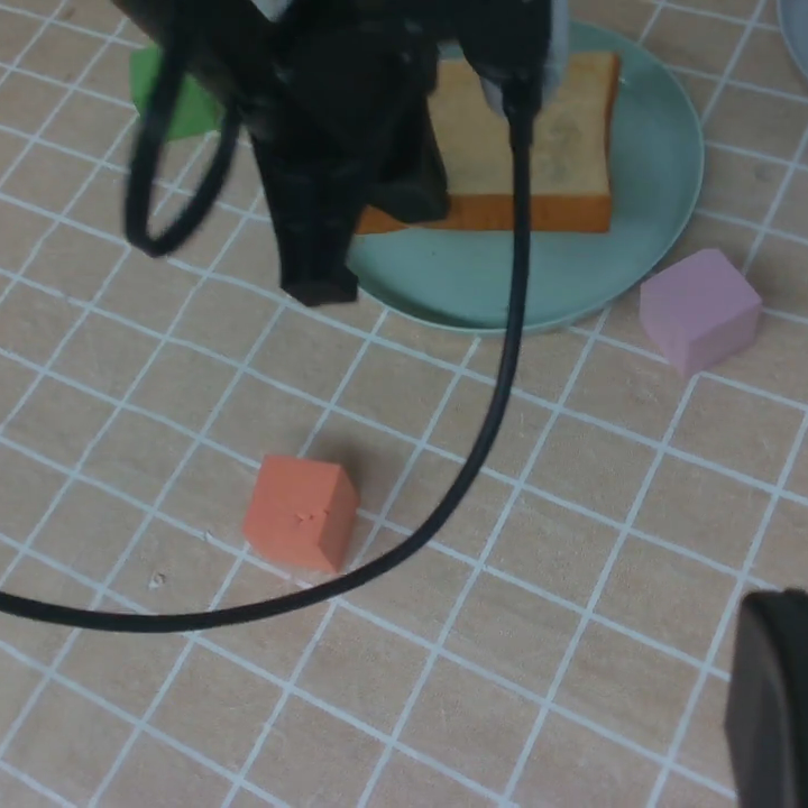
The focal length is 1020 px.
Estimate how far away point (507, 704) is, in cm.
39.8
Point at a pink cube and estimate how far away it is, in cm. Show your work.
Location: (699, 295)
Edges: (651, 338), (748, 284)
Size in pixels = sqrt((748 - 651)^2 + (338 - 284)^2) = 111 px
Actual size ≈ 4.5 cm
Distance = focal length * actual size / size in pixels = 1020 * 4.5 / 111 = 41.4 cm
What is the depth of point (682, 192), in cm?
47.0
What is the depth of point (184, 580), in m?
0.444
